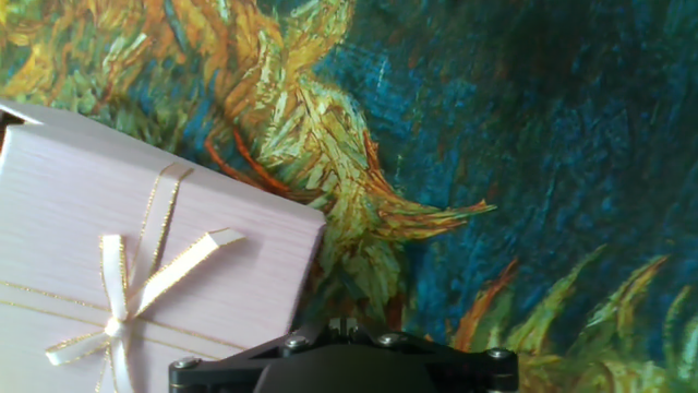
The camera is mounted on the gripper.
more distant: the surface at (538,191) or the surface at (168,305): The surface at (538,191)
more distant: the surface at (169,64) or the surface at (77,170): The surface at (169,64)
more distant: the surface at (577,236) or the surface at (159,30): The surface at (159,30)
